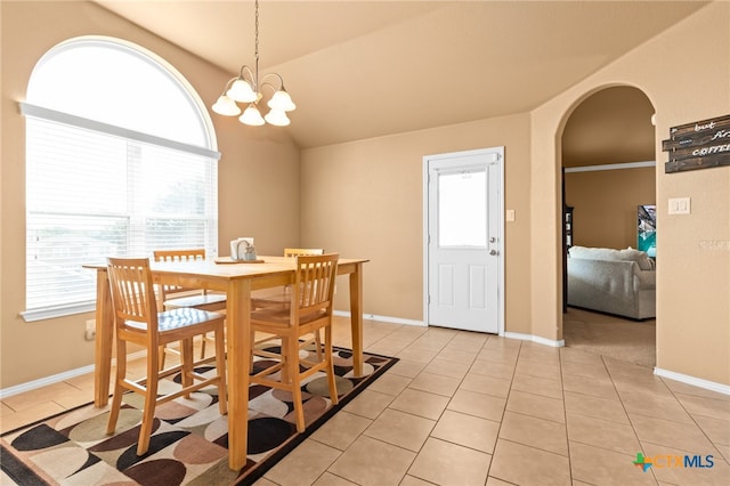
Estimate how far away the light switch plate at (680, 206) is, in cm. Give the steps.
Endpoints: (667, 206), (690, 206)
Actual size: about 17.3 cm
Size in pixels = 690 - 667 = 23 px
Focal length: about 340 px
Depth = focal length * actual size / size in pixels = 340 * 17.3 / 23 = 255.7 cm
